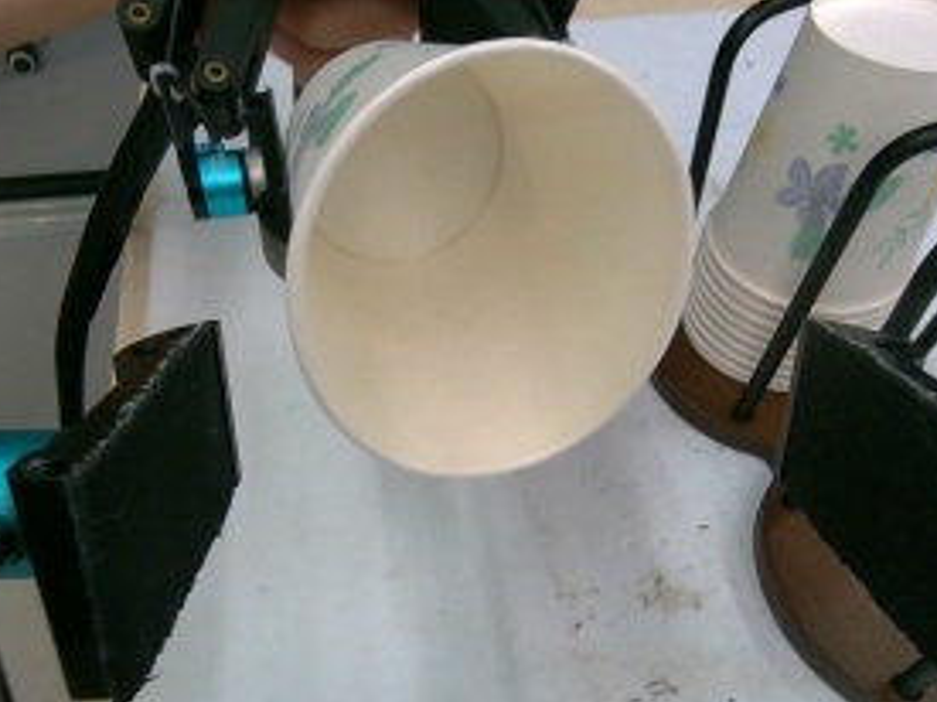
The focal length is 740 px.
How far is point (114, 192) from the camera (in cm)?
33.0
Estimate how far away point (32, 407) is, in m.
1.134
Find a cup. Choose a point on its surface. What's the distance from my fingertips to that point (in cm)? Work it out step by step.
Where the fingertips would meet: pixel (507, 448), depth ≈ 11.2 cm
Cup: pixel (488, 267), depth ≈ 17.8 cm
Forward = object depth − fingertip depth = 17.8 − 11.2 = 6.6 cm
Right of the fingertips ≈ 0.1 cm
Down from the fingertips ≈ -3.9 cm
Straight-line distance = √(forward² + right² + down²) = √(6.6² + 0.1² + (-3.9)²) = 7.7 cm
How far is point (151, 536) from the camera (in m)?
0.078
